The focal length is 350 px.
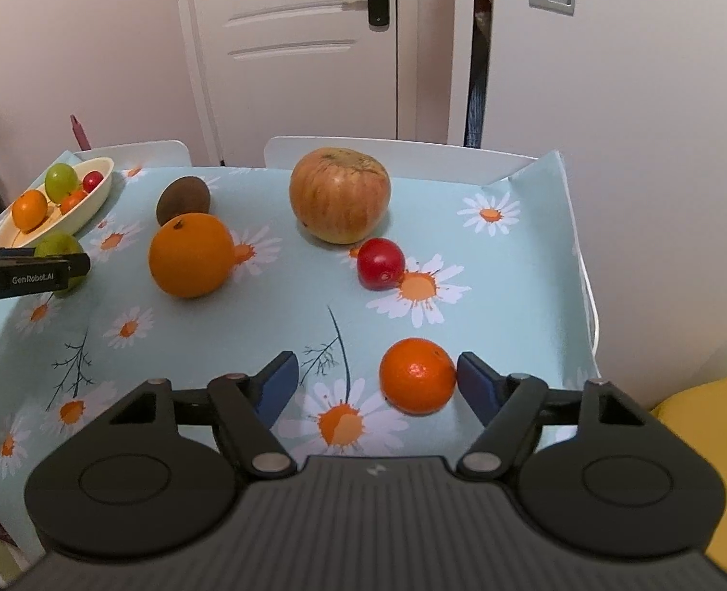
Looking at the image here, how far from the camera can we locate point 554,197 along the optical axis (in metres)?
0.218

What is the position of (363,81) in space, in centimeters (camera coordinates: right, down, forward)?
(-0.6, -69.5, 102.1)

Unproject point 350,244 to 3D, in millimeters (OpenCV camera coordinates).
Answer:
(-9, -36, 250)

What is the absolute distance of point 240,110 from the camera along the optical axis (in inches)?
46.92

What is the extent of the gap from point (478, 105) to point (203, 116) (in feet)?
4.294

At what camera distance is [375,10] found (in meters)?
0.817

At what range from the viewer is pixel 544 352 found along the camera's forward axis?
182 millimetres

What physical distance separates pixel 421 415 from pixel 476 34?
33.0 centimetres

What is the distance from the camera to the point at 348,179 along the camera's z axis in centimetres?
21.4

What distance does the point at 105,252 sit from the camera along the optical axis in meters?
0.270

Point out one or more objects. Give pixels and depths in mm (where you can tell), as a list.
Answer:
- large striped yellow-red apple (340, 194): 215 mm
- small tangerine (417, 375): 137 mm
- green apple (58, 246)
- small red fruit (380, 263): 213 mm
- kiwi (183, 199): 262 mm
- dish (94, 201): 297 mm

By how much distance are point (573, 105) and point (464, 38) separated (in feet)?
0.423

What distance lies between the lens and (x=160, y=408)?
7.2cm

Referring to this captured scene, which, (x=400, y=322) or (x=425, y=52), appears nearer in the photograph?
(x=400, y=322)

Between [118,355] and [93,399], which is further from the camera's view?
[118,355]

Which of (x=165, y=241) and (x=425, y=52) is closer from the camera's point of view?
(x=165, y=241)

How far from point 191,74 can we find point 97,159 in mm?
1045

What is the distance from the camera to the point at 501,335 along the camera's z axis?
19.5 cm
